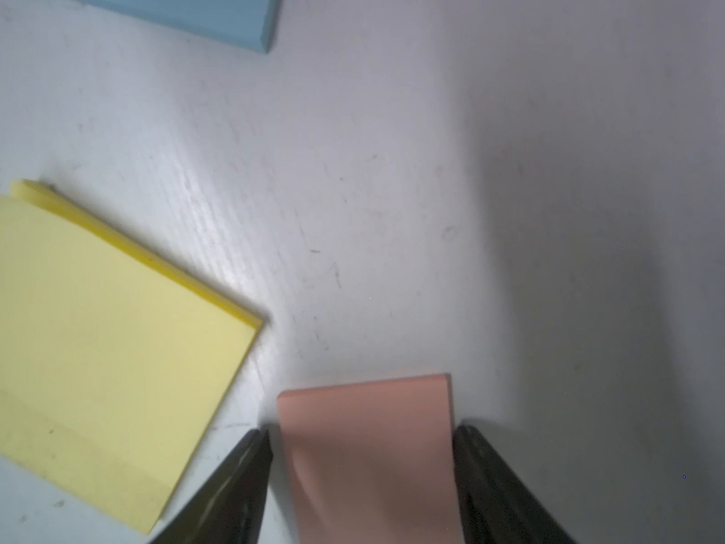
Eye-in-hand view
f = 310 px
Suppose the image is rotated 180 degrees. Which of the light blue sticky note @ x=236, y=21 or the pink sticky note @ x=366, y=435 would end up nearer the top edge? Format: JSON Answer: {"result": "the pink sticky note"}
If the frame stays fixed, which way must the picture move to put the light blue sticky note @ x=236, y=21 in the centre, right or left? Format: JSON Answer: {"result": "right"}
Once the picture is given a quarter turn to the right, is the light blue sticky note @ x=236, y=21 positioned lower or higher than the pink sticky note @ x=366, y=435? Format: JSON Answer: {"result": "higher"}
